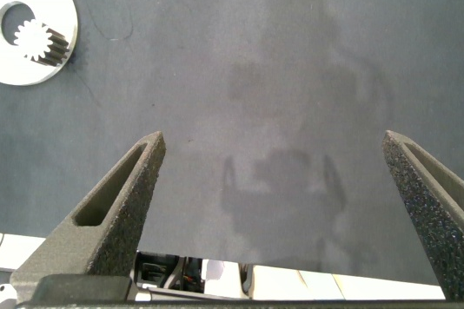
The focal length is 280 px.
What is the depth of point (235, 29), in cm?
30.5
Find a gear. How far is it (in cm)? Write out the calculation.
Pixel: (43, 44)
Edge pixels: (31, 60), (50, 28)
Span in pixels = √((50 - 31)² + (60 - 28)²) = 37 px
Real span ≈ 3.8 cm
Distance from the camera = focal length × real span / span in pixels = 280 × 3.8 / 37 = 28.8 cm
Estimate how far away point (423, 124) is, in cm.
29.2
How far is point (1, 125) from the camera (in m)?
0.331
